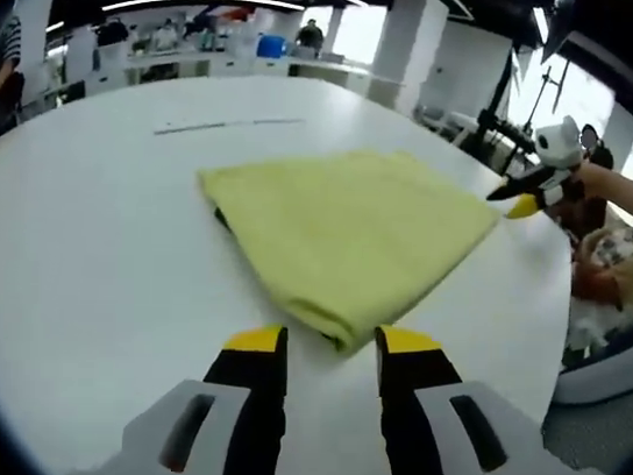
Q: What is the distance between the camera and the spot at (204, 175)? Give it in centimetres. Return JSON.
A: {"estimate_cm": 24.4}
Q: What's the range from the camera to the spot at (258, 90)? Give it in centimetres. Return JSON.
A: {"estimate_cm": 60.4}
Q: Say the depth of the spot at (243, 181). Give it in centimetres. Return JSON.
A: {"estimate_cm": 24.8}
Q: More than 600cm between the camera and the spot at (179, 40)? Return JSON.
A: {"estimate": false}
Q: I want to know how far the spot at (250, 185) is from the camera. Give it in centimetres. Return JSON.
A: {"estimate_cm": 24.3}
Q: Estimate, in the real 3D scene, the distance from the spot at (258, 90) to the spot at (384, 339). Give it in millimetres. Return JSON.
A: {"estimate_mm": 714}
